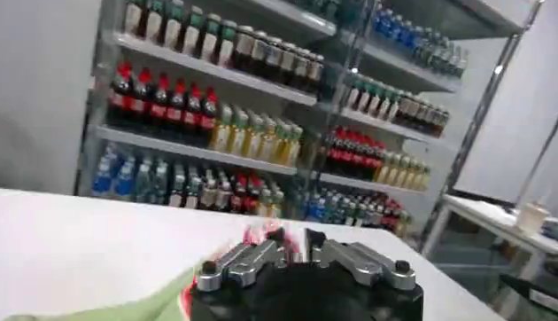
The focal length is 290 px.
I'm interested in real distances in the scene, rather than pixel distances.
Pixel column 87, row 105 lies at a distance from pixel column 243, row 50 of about 0.64 m.
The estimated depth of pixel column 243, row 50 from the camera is 1.27 m.
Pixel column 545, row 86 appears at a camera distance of 2.92 m.
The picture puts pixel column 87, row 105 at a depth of 1.01 m.
